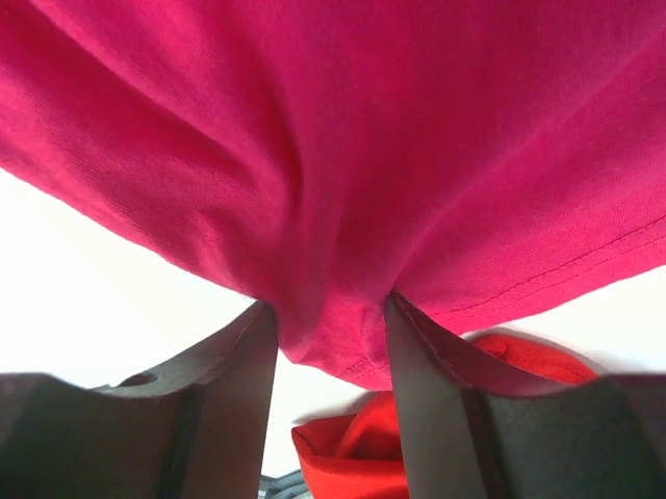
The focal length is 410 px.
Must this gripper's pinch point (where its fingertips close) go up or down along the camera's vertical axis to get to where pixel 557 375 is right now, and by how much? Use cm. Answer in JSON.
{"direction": "down", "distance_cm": 3.5}

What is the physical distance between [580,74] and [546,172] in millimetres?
27

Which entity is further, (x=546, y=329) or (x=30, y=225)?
(x=546, y=329)

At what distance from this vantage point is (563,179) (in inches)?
4.23

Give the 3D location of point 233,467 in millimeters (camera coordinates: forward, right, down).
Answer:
(84, -21, 44)

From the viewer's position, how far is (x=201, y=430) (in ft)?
0.21

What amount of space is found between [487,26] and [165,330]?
0.15 metres

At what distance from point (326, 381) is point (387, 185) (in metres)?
0.12

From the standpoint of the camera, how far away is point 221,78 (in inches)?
3.49

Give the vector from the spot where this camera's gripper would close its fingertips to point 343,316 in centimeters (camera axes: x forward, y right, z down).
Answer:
(-0.1, 0.5, 0.5)

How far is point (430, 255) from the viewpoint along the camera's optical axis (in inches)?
5.05

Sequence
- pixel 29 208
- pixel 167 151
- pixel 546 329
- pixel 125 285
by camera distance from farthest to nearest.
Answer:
pixel 546 329, pixel 125 285, pixel 29 208, pixel 167 151

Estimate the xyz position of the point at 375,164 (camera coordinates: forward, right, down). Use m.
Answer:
(0.107, 0.011, -0.024)

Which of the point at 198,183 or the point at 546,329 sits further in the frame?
the point at 546,329

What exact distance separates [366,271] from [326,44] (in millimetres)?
68

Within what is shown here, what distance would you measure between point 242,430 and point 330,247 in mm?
56

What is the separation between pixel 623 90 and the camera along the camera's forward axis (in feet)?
0.30

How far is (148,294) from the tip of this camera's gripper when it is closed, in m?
0.07

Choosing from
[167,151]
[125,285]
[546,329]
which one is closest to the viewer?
[167,151]

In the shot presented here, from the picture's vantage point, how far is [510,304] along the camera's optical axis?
5.73 inches

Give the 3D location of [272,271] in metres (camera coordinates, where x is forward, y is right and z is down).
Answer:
(0.131, -0.020, 0.005)

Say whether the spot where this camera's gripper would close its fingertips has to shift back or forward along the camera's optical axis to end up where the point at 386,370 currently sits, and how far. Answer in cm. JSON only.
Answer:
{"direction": "forward", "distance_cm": 2.4}

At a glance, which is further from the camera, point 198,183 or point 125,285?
point 125,285

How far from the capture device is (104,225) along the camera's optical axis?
4.50 inches

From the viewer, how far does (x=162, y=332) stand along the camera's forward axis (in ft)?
0.56

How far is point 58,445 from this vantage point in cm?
3.7
